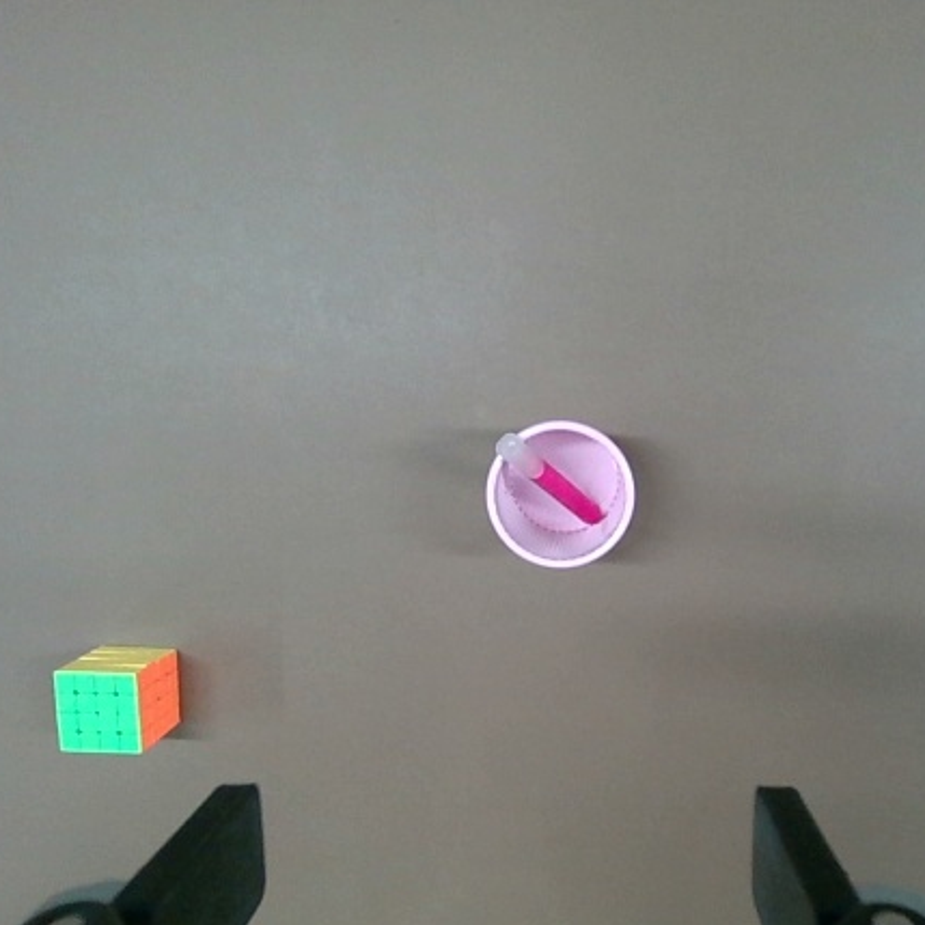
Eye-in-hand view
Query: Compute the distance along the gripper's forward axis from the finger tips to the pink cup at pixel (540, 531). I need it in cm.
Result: Approx. 42.9 cm.
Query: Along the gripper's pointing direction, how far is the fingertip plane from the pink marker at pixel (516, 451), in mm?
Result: Approx. 339 mm.
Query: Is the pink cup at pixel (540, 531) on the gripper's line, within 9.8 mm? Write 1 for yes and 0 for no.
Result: 0
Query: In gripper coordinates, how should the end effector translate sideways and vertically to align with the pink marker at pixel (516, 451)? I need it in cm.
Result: Left 1.7 cm, up 7.6 cm.
